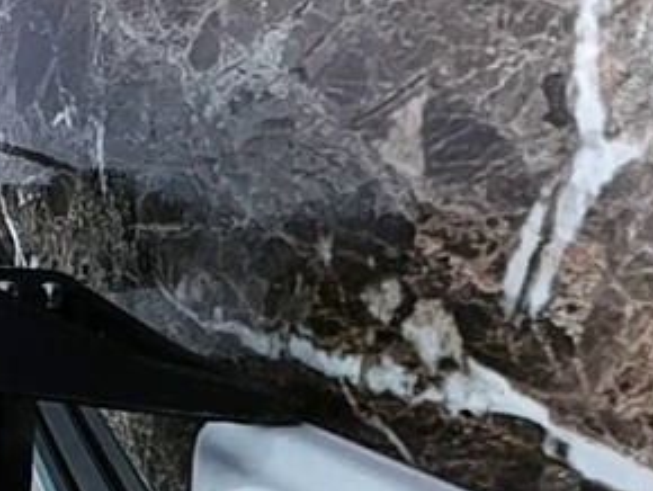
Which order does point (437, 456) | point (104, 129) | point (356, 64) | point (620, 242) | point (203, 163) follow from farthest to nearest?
point (104, 129) > point (203, 163) > point (356, 64) > point (437, 456) > point (620, 242)

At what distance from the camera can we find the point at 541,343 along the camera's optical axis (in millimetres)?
110

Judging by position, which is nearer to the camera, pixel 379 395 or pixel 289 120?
pixel 379 395

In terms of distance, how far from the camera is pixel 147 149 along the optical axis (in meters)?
0.226

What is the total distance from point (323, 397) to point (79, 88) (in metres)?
0.184

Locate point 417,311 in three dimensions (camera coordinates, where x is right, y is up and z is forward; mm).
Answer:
(16, -11, 132)

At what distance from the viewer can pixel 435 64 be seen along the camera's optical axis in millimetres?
131

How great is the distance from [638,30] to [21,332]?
0.364 feet

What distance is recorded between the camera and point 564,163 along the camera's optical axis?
109mm

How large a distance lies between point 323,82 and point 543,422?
83 mm

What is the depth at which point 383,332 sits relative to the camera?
13.9 centimetres

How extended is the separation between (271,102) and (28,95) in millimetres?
220

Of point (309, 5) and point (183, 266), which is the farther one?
point (183, 266)

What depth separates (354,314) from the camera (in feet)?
0.479

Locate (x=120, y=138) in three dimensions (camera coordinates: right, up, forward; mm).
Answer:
(-67, 36, 245)

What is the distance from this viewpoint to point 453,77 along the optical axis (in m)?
0.128

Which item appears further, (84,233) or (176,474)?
(84,233)

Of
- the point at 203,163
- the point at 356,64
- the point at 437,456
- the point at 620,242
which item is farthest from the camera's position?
the point at 203,163

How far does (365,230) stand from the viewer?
0.144 meters

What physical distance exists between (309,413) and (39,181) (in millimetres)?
214

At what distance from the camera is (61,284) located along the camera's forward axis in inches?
6.72

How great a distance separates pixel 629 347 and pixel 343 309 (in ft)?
0.206

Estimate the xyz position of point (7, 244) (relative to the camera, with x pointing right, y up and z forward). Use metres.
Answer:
(-0.159, 0.003, 0.364)
